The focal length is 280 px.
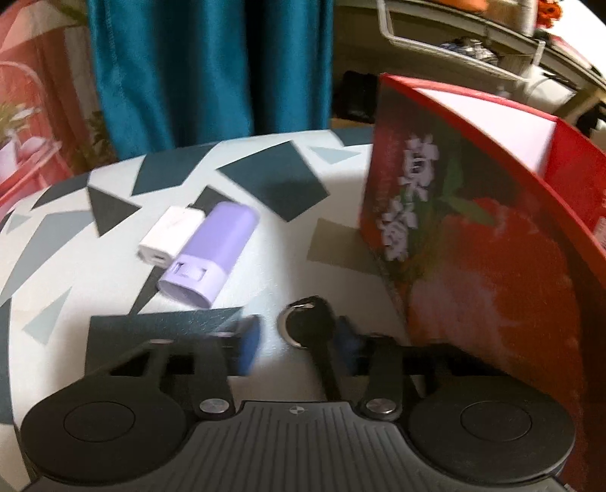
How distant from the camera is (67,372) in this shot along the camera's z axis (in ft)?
0.455

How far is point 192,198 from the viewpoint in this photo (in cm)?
27.0

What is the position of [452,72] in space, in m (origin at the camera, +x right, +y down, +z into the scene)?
(0.595, -0.714, 0.809)

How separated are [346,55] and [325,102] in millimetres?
573

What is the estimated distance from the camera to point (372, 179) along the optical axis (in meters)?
0.194

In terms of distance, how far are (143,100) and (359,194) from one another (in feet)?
1.039

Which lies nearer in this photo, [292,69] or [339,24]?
[292,69]

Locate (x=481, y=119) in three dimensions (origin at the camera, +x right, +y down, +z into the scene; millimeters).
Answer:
(143, -107, 169)

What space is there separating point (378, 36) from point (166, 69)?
92.0 cm

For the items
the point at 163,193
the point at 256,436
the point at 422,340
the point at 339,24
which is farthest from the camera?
the point at 339,24

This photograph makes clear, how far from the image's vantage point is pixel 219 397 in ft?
0.206

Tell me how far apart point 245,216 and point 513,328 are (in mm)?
191

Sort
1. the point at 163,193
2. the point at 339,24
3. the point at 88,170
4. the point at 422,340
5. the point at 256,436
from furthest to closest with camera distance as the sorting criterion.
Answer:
the point at 339,24, the point at 88,170, the point at 163,193, the point at 422,340, the point at 256,436

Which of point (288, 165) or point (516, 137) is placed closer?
point (516, 137)

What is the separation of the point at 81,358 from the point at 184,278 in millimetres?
103

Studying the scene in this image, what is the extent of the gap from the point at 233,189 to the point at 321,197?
9.0cm

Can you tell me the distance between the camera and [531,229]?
0.223ft

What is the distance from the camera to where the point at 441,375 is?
0.069 meters

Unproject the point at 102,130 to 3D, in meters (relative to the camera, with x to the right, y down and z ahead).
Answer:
(-0.662, -0.424, 0.718)

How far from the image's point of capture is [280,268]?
0.210 m

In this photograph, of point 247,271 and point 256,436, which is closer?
point 256,436

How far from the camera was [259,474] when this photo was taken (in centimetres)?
4.0

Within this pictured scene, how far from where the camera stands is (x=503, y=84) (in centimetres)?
73.9
